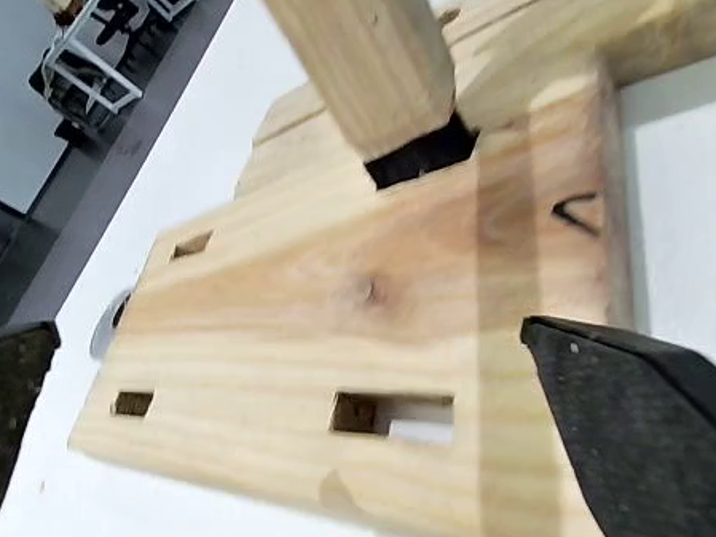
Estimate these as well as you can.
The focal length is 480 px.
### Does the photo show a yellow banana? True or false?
False.

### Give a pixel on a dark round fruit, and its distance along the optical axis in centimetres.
Not in this picture.

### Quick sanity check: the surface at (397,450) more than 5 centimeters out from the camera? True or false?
True.

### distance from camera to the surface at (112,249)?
About 46.1 centimeters.

